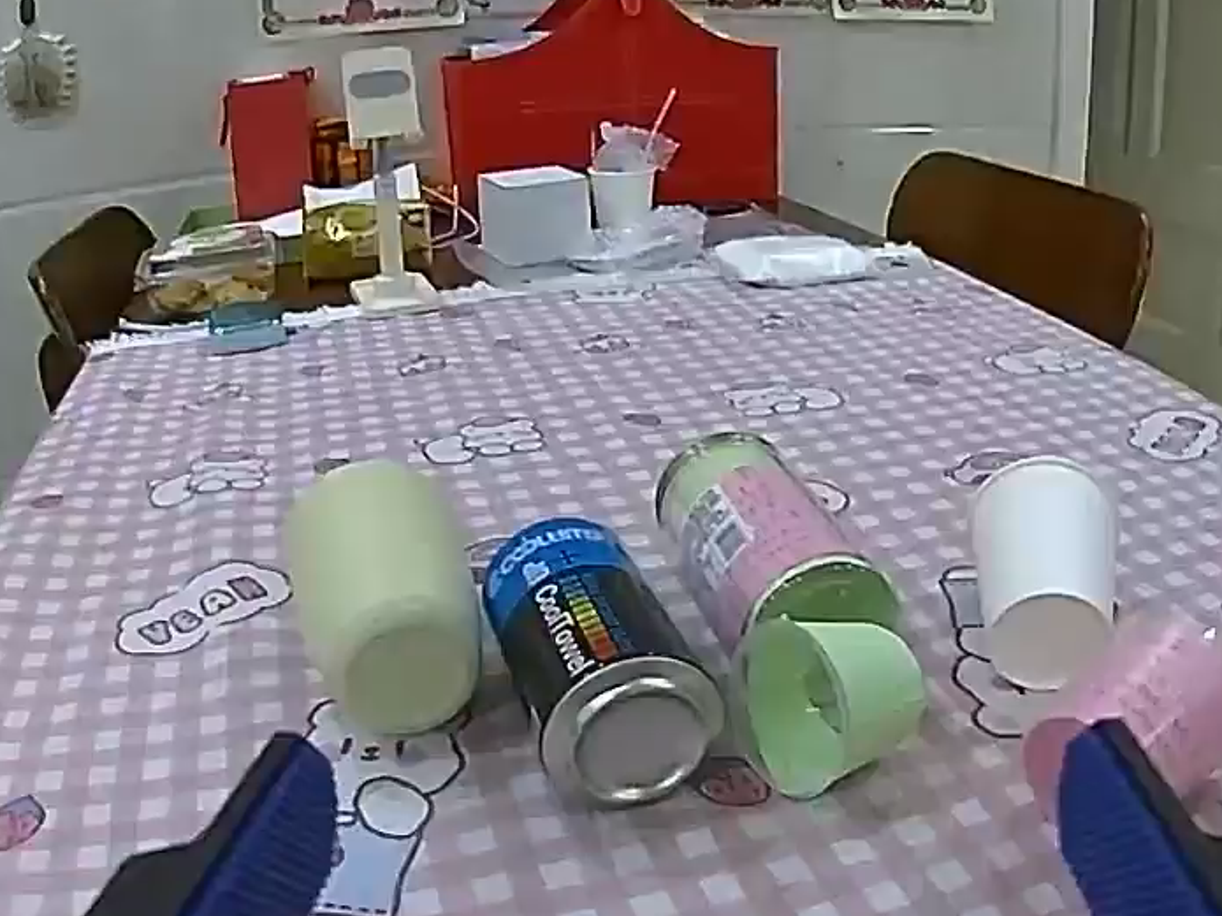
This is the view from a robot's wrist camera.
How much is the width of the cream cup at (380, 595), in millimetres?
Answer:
69 mm
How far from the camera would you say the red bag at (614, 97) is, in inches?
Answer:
49.2 in
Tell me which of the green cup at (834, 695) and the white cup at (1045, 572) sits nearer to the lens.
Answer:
the green cup
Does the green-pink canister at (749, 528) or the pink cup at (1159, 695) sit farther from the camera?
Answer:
the green-pink canister
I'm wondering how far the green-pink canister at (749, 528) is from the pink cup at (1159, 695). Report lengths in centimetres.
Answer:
17.5 cm
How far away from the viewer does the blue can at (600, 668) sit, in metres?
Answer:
0.347 m
